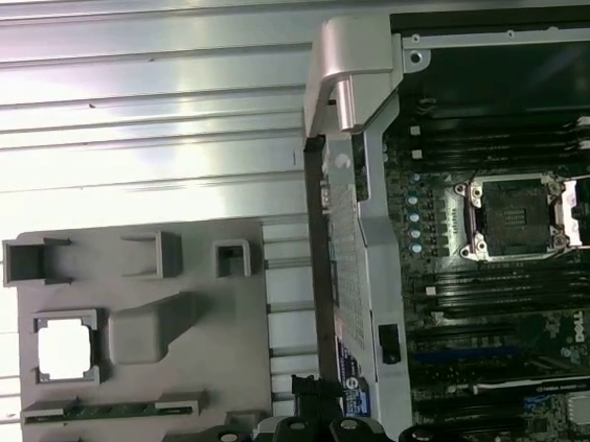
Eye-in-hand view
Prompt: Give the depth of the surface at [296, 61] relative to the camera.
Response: Approximately 38.9 cm.

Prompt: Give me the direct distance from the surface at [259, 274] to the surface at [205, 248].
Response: approx 5.4 cm

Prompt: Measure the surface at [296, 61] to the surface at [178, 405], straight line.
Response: Around 32.1 cm, point to point.

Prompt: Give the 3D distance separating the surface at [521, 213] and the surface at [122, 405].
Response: Somewhere around 38.5 cm.

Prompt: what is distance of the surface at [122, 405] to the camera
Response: The camera is 34.7 cm from the surface at [122, 405].

